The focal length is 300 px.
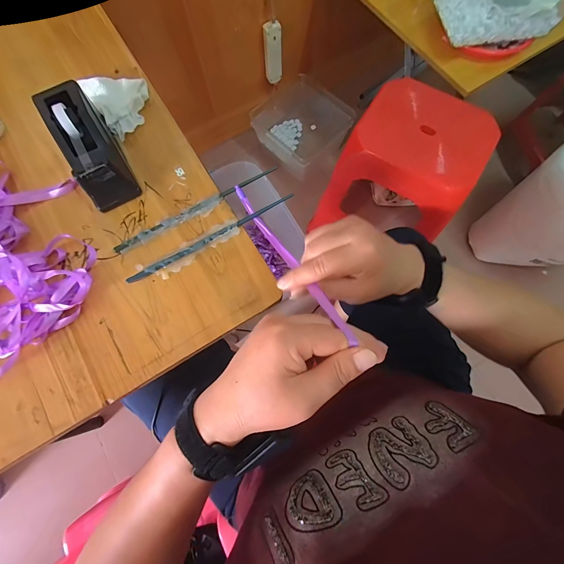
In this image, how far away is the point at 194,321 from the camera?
355mm

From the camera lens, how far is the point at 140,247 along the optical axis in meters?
0.38

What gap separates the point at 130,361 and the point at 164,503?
0.16 metres

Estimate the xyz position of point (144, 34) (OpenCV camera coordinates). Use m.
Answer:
(-0.404, -0.725, 0.868)

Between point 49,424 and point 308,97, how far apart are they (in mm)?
1377

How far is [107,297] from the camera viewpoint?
365mm

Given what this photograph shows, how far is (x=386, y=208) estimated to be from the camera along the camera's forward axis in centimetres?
121.1

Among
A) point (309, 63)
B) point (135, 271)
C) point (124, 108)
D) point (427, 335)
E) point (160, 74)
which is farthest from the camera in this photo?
point (309, 63)

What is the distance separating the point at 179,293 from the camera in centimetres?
36.4

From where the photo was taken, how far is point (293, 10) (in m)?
1.00

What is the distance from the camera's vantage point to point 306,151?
1.21 meters

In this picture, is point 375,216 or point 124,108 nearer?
point 124,108

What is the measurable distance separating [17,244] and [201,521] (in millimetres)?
679

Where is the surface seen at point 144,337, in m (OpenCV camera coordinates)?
(-0.163, 0.066, 0.351)

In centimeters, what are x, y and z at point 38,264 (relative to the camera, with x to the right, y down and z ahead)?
(-30.0, -2.1, 36.5)

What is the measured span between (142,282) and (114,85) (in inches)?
12.35

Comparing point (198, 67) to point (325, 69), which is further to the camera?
point (325, 69)

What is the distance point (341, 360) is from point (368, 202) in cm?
113.4

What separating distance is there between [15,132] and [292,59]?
1.06 m

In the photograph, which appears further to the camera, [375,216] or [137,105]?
[375,216]

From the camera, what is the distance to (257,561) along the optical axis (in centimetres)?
21.2

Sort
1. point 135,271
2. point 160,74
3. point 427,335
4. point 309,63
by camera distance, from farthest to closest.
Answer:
point 309,63 → point 160,74 → point 427,335 → point 135,271

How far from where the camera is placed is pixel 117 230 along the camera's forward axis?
390mm
